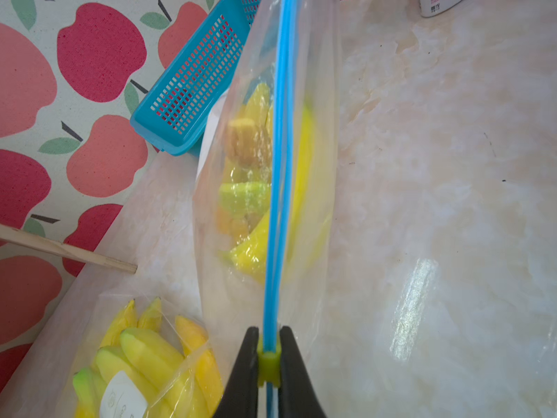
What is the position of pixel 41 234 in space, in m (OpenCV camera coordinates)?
(-0.495, 0.050, 0.469)

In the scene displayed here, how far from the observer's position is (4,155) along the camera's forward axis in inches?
15.94

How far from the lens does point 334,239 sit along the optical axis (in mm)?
276

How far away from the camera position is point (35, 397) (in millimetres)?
402

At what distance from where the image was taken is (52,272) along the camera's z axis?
499 millimetres

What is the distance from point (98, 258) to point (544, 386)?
1.669 feet

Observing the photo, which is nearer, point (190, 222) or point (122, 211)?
point (190, 222)

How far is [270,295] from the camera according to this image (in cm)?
8.7

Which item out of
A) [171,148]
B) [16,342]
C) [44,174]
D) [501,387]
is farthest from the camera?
[16,342]

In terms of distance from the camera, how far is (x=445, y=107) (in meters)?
0.282

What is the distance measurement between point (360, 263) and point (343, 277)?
2.3 centimetres

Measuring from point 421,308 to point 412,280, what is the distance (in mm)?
24

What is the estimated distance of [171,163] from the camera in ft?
1.702

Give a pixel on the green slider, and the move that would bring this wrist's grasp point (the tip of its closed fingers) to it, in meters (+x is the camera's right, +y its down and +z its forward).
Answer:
(268, 361), offset (0.000, 0.002, -0.012)

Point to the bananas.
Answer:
(253, 202)

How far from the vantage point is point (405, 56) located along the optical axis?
13.42 inches

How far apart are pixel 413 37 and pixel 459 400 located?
41.1cm

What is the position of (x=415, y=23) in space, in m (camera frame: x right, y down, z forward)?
(0.207, -0.262, 0.358)

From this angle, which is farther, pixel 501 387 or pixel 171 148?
pixel 171 148
